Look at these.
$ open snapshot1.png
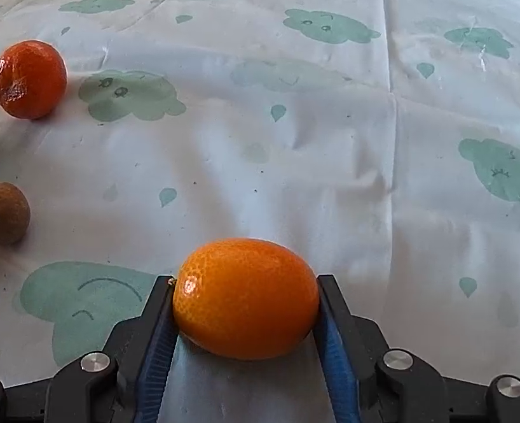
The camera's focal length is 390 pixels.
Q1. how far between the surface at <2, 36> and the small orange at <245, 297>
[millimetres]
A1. 303

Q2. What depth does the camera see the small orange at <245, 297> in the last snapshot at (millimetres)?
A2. 99

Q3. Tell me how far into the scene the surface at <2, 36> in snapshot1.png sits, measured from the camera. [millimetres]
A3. 248

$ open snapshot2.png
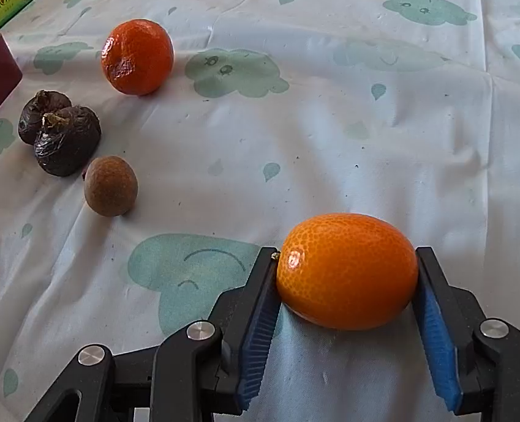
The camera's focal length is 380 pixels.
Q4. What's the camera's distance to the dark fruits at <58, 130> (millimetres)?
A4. 168

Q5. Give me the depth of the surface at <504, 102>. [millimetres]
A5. 151

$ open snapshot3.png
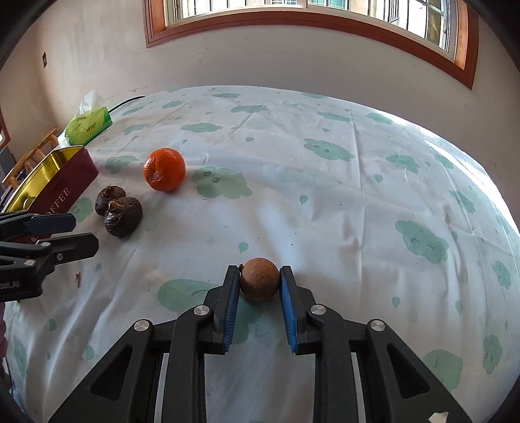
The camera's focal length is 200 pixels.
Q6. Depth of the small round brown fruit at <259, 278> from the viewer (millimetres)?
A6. 108

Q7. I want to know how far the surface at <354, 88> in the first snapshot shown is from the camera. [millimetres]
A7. 189

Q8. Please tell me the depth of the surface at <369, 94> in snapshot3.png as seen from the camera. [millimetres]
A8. 578

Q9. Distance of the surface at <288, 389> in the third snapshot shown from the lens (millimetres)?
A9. 83

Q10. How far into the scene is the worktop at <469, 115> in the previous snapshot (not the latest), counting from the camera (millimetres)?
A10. 151

